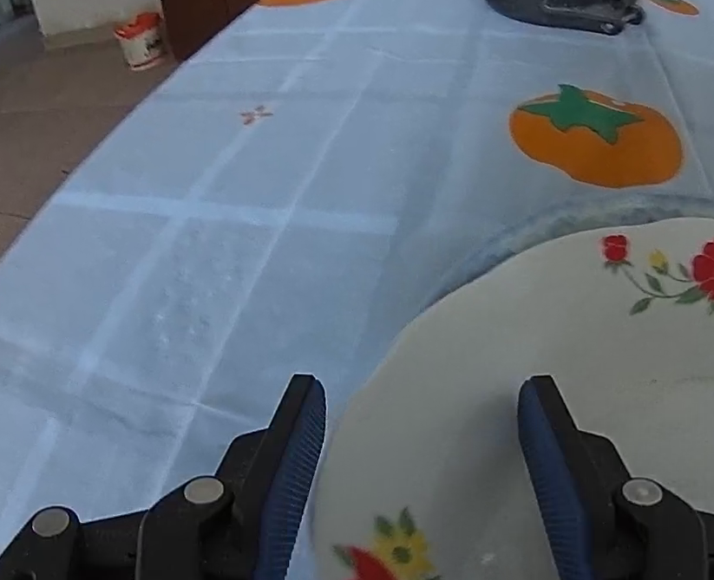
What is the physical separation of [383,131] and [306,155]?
4.0 centimetres

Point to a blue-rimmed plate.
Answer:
(595, 214)

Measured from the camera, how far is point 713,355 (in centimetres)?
13.3

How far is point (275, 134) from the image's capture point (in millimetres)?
265

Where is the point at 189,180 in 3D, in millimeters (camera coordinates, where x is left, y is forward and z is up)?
(82, 247, 52)

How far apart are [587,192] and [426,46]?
0.173 m

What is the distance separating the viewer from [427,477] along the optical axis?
113 millimetres

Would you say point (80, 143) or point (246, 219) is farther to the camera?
point (80, 143)

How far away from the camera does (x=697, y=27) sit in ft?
1.083

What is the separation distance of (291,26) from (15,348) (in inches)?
12.18

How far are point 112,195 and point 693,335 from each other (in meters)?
0.259

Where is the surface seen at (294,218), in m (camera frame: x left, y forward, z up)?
(0.026, 0.217, 0.029)

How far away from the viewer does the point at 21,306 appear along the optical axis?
0.205m

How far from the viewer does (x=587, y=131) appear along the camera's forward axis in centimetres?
23.6

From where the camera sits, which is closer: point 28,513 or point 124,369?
point 28,513

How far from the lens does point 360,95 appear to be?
0.282 meters

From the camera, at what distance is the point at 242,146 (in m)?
0.261

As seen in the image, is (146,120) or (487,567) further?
(146,120)
